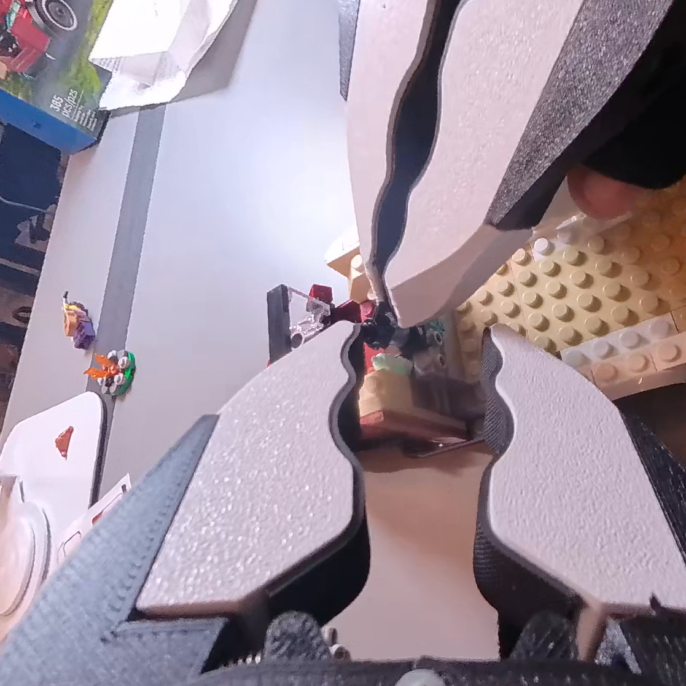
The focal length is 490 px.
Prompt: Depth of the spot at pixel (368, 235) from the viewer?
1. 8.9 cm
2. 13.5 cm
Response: 2.

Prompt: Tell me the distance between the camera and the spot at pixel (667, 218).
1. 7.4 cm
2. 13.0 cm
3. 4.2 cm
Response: 2.

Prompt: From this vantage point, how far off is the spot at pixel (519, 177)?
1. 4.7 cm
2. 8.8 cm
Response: 2.

